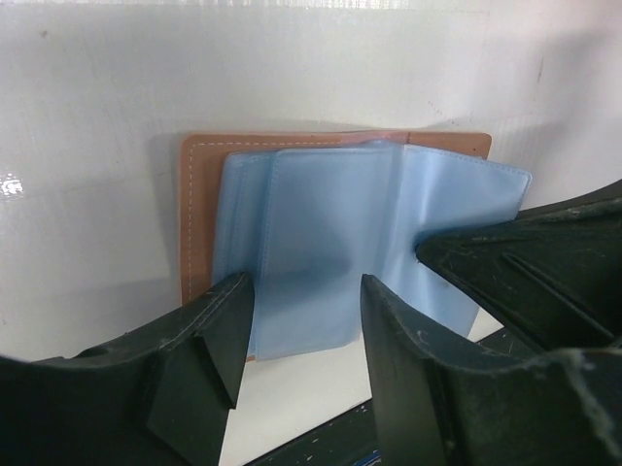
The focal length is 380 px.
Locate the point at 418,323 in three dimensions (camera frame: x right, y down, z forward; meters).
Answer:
(0.027, 0.022, 0.092)

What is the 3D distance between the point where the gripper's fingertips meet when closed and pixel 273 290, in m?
0.01

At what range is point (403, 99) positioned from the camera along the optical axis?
0.531 ft

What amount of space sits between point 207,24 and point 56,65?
4.3cm

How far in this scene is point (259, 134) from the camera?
0.451 feet

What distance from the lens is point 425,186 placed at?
0.17 meters

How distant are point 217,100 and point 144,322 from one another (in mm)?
86

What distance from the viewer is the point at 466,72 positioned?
0.17 metres

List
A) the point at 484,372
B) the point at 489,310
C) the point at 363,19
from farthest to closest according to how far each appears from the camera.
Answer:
the point at 489,310 → the point at 363,19 → the point at 484,372

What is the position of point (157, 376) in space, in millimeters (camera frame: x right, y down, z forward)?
(-26, 26, 68)

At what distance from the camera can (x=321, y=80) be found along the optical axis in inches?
5.54

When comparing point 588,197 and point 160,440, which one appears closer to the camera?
point 160,440

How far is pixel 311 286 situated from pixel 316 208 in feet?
0.12

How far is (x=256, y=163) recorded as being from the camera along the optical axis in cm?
13.4

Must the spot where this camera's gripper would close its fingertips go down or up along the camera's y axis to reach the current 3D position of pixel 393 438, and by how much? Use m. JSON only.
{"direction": "down", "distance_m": 0.030}

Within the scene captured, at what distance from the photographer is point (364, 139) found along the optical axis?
159 mm

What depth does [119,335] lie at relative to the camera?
0.14 m

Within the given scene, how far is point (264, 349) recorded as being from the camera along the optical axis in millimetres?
171

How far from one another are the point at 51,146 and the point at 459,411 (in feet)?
0.39

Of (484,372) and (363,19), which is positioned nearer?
(484,372)

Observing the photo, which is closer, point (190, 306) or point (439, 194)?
point (190, 306)

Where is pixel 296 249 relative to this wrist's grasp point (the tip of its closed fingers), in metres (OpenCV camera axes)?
(0.001, -0.009, 0.005)

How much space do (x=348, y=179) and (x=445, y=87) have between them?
6.7 cm

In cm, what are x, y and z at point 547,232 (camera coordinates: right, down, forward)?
(9.6, 0.0, 15.1)

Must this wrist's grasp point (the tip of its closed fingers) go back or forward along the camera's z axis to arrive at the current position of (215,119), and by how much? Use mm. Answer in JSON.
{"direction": "back", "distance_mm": 21}

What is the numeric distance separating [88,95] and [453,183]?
140 mm

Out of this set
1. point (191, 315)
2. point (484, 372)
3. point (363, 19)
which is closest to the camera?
point (484, 372)
